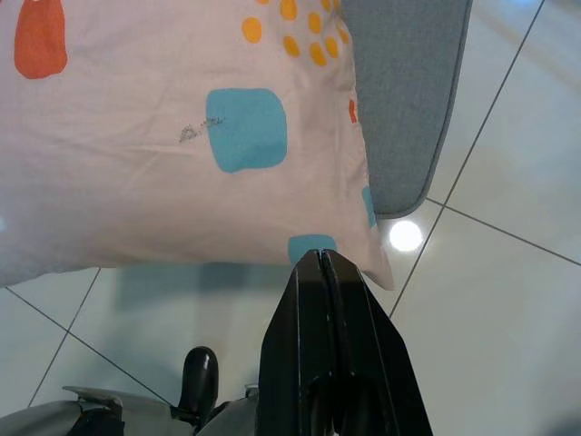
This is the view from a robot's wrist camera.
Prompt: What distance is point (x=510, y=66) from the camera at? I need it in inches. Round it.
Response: Approximately 26 inches.

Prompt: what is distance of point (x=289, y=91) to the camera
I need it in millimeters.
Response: 205 millimeters, roughly.

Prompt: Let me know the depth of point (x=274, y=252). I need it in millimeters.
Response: Depth: 233 millimeters.

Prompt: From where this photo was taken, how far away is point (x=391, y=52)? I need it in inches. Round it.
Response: It's roughly 12 inches from the lens.

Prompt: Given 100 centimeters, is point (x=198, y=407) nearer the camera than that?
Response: Yes

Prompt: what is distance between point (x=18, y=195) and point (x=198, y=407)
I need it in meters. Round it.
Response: I get 0.58 meters.

